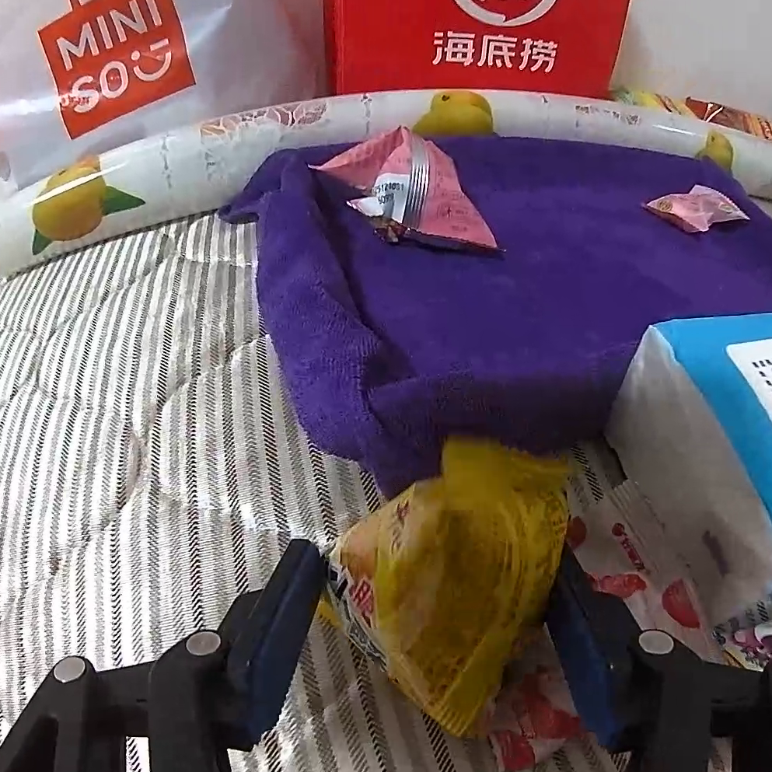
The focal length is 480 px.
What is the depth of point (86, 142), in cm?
20.1
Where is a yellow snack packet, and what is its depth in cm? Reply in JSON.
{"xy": [438, 581], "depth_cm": 9.3}
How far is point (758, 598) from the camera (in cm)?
10.5
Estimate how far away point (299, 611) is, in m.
0.094
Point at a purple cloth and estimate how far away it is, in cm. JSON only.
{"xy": [529, 346], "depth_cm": 20.2}
